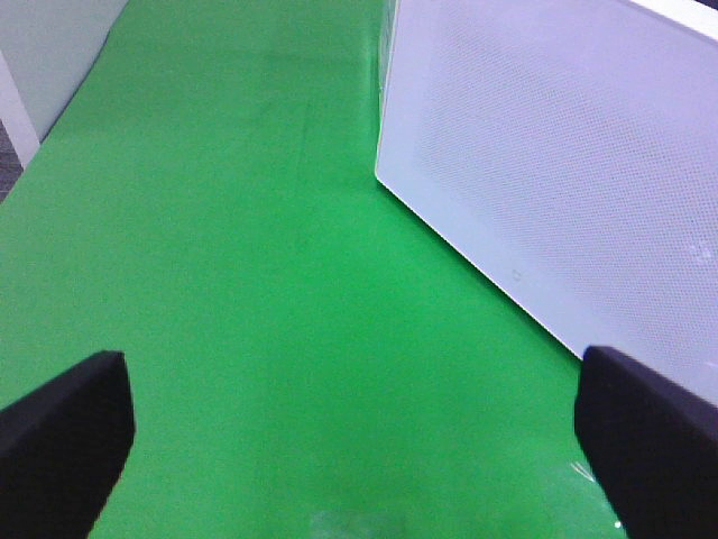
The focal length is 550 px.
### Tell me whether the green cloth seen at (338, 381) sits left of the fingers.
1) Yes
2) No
1)

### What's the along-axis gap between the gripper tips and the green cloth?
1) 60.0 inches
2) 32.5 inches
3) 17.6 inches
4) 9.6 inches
4)

